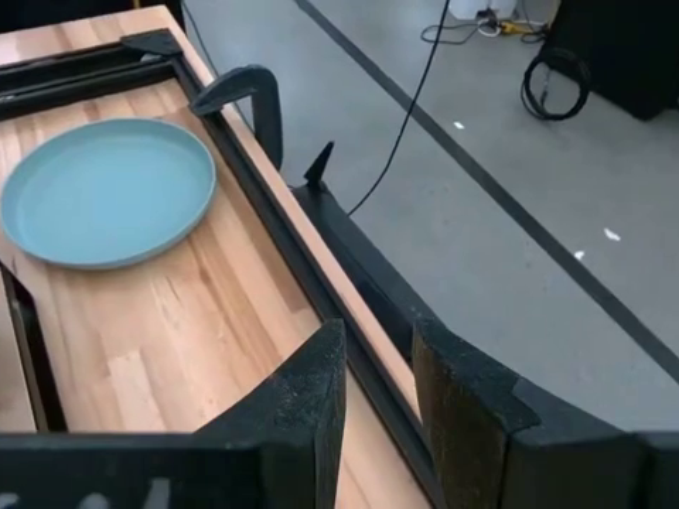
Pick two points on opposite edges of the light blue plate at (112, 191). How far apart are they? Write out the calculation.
Real size ≈ 18.6 cm
Edges: (2, 193), (214, 193)
Size in pixels = 214 - 2 = 212 px
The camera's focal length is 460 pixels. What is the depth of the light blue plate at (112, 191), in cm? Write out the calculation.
Distance from the camera = focal length × real size / size in pixels = 460 × 18.6 / 212 = 40.4 cm
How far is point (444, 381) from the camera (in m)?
0.083
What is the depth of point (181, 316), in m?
0.364
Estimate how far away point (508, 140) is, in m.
1.859
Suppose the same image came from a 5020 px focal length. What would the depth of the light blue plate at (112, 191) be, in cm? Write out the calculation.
Distance from the camera = focal length × real size / size in pixels = 5020 × 18.6 / 212 = 440.4 cm
